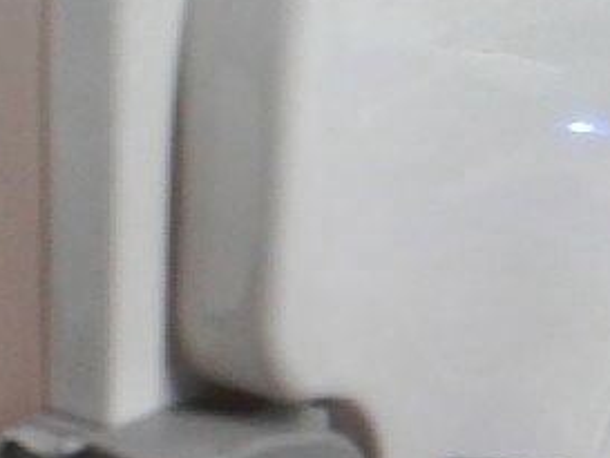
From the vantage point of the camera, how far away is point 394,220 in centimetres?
10.1

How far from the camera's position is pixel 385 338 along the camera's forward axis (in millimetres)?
103

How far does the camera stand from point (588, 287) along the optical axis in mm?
144

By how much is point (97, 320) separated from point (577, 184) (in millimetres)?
66

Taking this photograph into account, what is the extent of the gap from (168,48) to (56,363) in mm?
28

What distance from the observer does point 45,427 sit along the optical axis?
3.53 inches

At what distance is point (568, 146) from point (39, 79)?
2.56 inches

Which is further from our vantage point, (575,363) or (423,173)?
(575,363)

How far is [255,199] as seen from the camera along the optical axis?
0.284ft

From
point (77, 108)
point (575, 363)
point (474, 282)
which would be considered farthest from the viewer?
point (575, 363)

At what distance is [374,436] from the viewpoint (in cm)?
10.4

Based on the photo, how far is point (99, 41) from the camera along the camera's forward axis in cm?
8.1

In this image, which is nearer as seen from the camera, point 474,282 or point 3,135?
point 3,135

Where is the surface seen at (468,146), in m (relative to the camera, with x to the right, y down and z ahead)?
(0.016, -0.008, 0.108)

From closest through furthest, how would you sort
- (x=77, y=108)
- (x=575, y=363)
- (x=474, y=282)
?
(x=77, y=108) → (x=474, y=282) → (x=575, y=363)

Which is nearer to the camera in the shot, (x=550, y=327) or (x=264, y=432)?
(x=264, y=432)

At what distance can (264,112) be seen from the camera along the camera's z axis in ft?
0.28

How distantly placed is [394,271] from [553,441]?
5.9 cm

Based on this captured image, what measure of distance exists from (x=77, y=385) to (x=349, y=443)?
2.5 cm

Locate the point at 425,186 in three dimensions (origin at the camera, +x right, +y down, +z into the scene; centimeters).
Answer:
(1.1, -0.4, 10.4)

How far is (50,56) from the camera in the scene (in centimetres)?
8.3

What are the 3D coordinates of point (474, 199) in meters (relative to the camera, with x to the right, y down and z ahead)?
(0.017, -0.003, 0.112)
